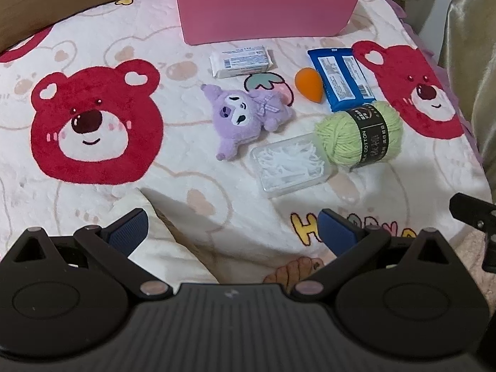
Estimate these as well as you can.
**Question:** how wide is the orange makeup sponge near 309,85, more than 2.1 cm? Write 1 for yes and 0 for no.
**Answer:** 1

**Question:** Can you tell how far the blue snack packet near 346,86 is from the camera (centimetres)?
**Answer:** The camera is 36.0 cm from the blue snack packet near 346,86.

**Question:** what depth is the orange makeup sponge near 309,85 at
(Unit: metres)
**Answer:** It's about 0.355 m away.

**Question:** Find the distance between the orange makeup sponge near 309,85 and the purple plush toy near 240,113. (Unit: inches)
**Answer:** roughly 4.5 in

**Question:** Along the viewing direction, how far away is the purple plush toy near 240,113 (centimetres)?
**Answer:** Its depth is about 32.4 cm.

